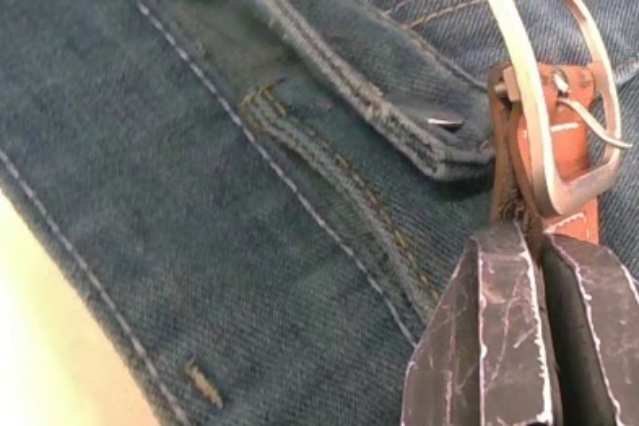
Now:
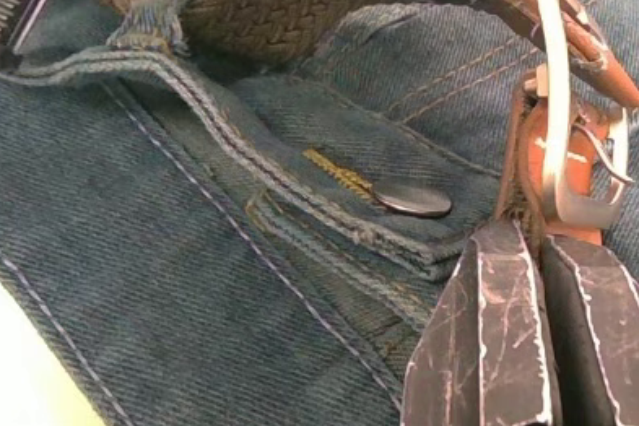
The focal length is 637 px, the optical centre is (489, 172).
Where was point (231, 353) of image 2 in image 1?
[216, 240]
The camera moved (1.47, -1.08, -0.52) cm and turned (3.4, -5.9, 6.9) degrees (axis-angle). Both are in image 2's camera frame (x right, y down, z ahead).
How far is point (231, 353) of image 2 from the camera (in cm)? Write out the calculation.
Same point in image 1: (216, 240)
Lens distortion: small
Corrected for the turn = (216, 240) rotated by (-3.4, 5.9, -6.9) degrees = (300, 303)
Shift in x = 300 - 231 = 69 px
Pixels from centre = 300 - 489 = -189 px
Depth = (focal length * move right - pixels from centre * move ahead) / shift = (637 * 1.47 - (-189) * (-0.52)) / 69 = (936.39 - 98.28) / 69 = 838.11 / 69 = 12.1 cm
